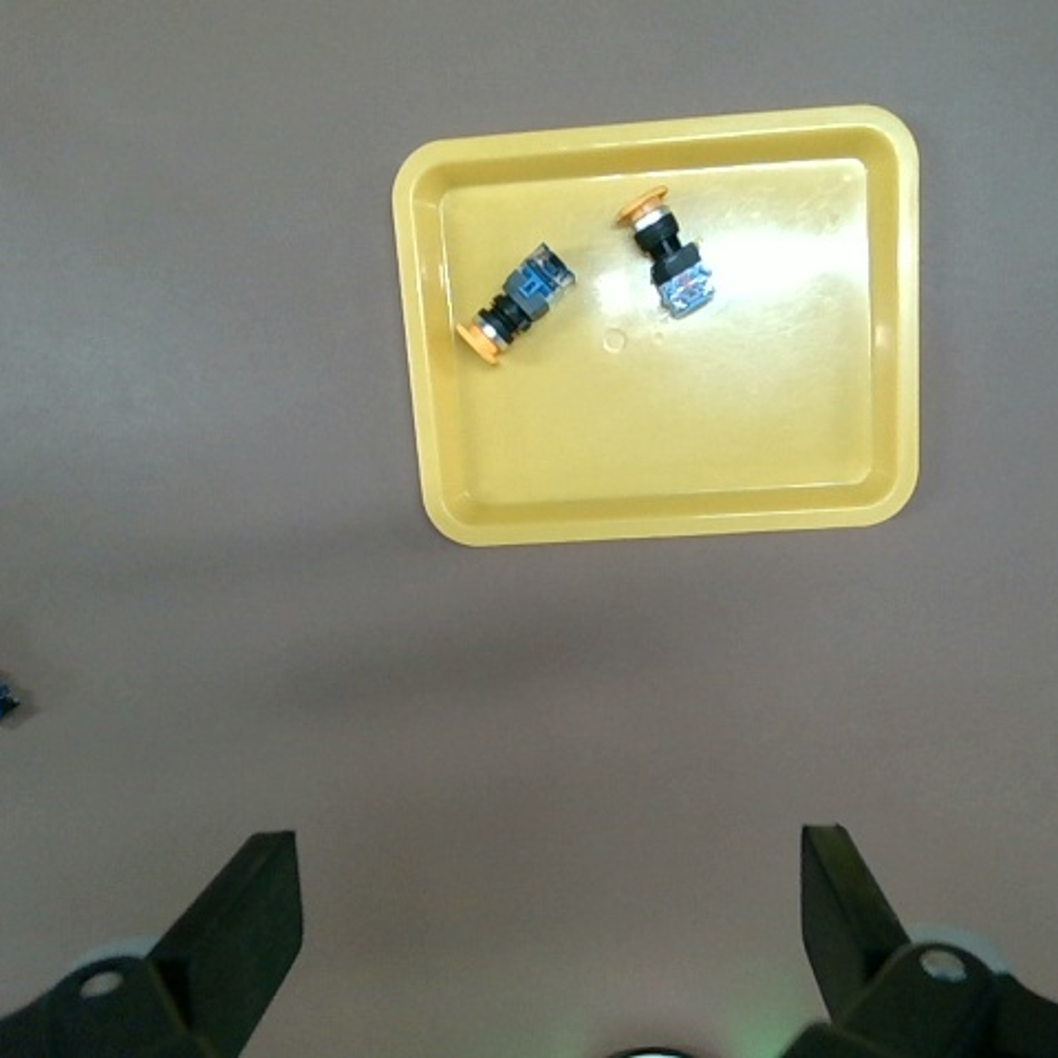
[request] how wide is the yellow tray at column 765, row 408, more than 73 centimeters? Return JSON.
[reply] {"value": false}
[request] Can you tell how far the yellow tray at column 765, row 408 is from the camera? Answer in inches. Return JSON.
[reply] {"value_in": 23.0}
